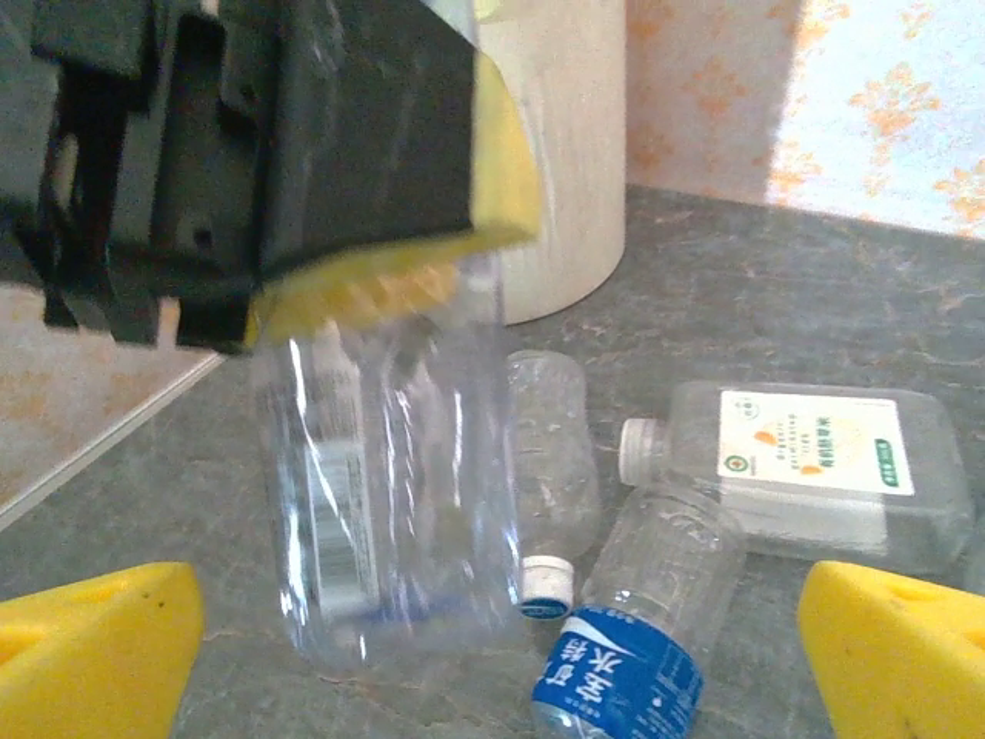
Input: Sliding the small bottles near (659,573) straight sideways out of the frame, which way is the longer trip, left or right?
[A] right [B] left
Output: B
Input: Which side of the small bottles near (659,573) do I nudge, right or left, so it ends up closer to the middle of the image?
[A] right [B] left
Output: A
